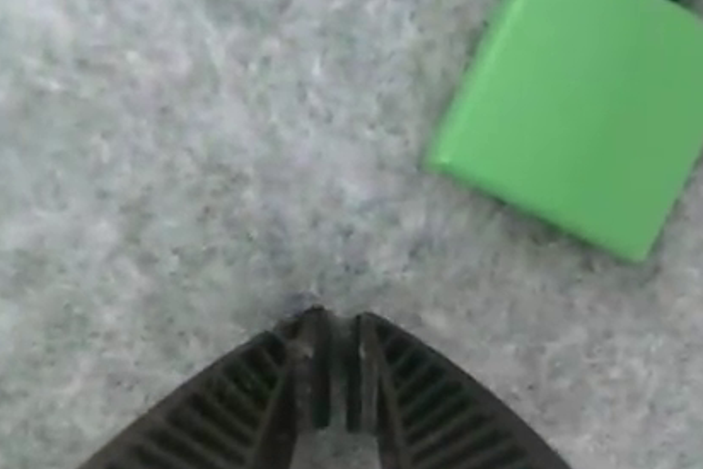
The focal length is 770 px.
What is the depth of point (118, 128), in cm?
10.7
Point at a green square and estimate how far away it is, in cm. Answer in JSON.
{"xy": [589, 104], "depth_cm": 11.1}
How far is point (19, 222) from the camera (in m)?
0.107
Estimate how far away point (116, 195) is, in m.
0.109
